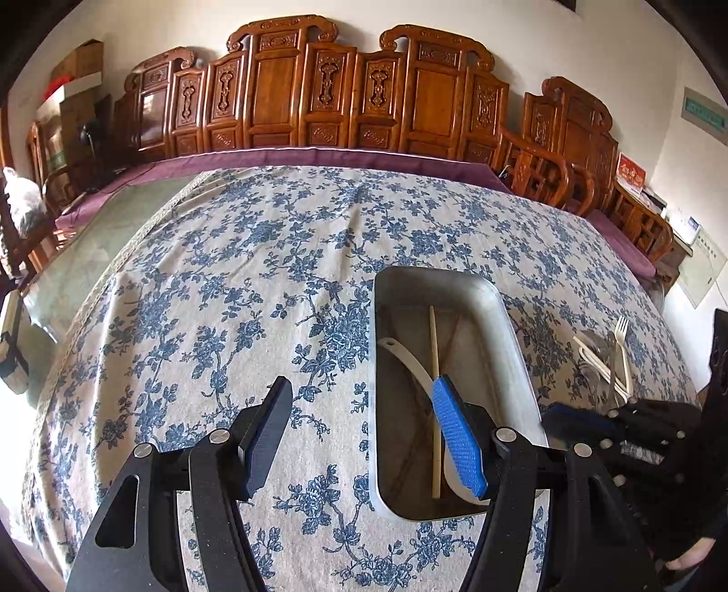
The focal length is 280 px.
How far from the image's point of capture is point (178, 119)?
91.8cm

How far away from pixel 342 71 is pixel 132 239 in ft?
3.532

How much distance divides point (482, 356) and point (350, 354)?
0.428ft

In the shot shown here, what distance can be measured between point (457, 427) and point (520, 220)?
1.795 ft

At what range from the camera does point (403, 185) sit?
1.727 feet

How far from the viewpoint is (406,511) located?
0.161 metres

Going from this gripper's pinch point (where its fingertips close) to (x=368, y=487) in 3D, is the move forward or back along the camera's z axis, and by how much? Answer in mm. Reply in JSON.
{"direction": "forward", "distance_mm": 42}

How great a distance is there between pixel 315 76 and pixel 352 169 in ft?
2.558

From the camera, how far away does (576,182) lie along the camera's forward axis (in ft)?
2.298

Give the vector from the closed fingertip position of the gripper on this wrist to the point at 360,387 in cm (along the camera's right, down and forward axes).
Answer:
(-0.3, 3.0, 9.9)

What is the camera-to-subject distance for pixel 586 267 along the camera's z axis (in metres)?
0.415

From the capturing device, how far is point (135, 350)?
0.724ft

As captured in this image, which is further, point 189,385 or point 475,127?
point 475,127

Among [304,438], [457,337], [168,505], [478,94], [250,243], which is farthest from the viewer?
[478,94]

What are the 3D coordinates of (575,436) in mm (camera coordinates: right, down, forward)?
(127, 75, 119)

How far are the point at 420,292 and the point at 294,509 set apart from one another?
0.225 meters

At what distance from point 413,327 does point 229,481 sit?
234 mm

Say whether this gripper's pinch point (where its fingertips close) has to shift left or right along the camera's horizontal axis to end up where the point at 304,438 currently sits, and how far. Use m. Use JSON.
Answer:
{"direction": "left", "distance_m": 0.045}

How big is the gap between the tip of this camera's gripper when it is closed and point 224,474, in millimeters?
81

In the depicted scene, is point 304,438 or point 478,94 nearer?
point 304,438

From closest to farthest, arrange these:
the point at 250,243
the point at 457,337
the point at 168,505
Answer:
1. the point at 168,505
2. the point at 457,337
3. the point at 250,243

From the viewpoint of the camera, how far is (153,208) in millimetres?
425

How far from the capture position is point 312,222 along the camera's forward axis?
0.395m

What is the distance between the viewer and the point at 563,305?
0.327 m

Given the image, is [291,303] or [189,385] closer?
[189,385]

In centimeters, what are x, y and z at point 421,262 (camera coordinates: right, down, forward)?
(7.4, -6.1, 35.2)

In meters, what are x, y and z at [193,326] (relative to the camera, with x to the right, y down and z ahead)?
(-0.176, 0.017, 0.251)
